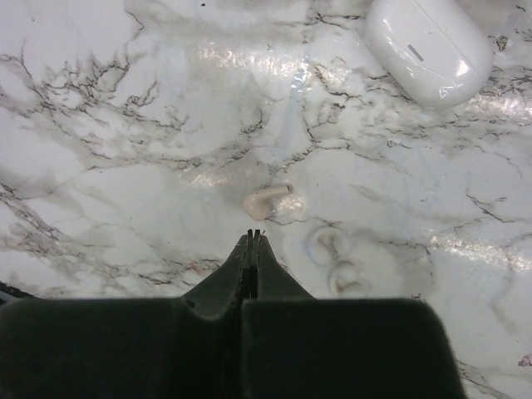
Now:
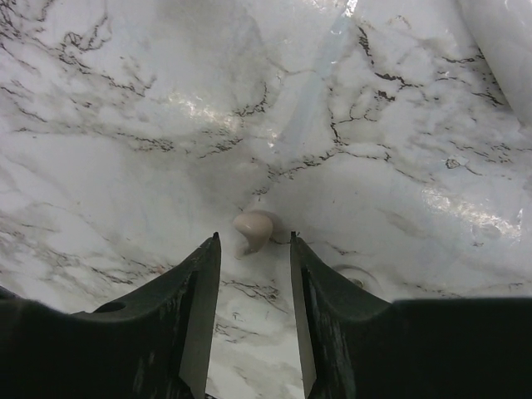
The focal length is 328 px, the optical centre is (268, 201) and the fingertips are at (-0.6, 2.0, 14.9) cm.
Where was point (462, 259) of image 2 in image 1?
[416, 214]
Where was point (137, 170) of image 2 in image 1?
[175, 185]
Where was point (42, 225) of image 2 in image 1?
[101, 243]
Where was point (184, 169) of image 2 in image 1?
[209, 178]
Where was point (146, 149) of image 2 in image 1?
[182, 167]
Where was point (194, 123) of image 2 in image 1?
[215, 143]
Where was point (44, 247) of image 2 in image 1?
[100, 262]
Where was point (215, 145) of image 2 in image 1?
[231, 157]
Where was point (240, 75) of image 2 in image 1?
[244, 106]
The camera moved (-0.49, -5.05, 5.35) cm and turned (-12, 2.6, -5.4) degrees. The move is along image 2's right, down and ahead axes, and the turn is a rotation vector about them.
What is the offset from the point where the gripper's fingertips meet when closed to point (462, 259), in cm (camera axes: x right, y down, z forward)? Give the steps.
Match in image 1: (416, 214)
Lens distortion: small
Without the rotation = (416, 214) rotated by (12, -2.6, 5.4) degrees = (401, 158)
Parallax in y = 158 - 259 = -101 px
Pixels from centre = 158 - 201 = -43 px
Depth = (focal length * move down - pixels from centre * move ahead) / parallax = (328 * (-5.05) - (-43) * 5.35) / (-101) = (-1656.4 - (-230.05)) / (-101) = -1426.35 / (-101) = 14.1 cm
Right of the camera = (x - centre x) * depth / focal length = (462 - 268) * 14.1 / 328 = 8.3 cm
Down from the camera = (y - centre y) * depth / focal length = (259 - 201) * 14.1 / 328 = 2.5 cm
From the fingertips = (right, down, depth) - fingertips = (8.3, 2.5, 14.1) - (-0.6, 2.0, 14.9) = (8.9, 0.5, -0.8) cm
Between the fingers? no
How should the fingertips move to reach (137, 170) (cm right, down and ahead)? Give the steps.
Match in image 1: (175, 185)
Lens distortion: small
Without the rotation = (175, 185) rotated by (12, -2.6, 5.4) degrees = (160, 104)
Parallax in y = 104 - 170 = -66 px
Pixels from centre = 104 - 201 = -97 px
Depth = (focal length * move down - pixels from centre * move ahead) / parallax = (328 * (-5.05) - (-97) * 5.35) / (-66) = (-1656.4 - (-518.95)) / (-66) = -1137.45 / (-66) = 17.2 cm
Right of the camera = (x - centre x) * depth / focal length = (137 - 268) * 17.2 / 328 = -6.9 cm
Down from the camera = (y - centre y) * depth / focal length = (170 - 201) * 17.2 / 328 = -1.6 cm
From the fingertips = (right, down, depth) - fingertips = (-6.9, -1.6, 17.2) - (-0.6, 2.0, 14.9) = (-6.3, -3.6, 2.3) cm
Between the fingers? no
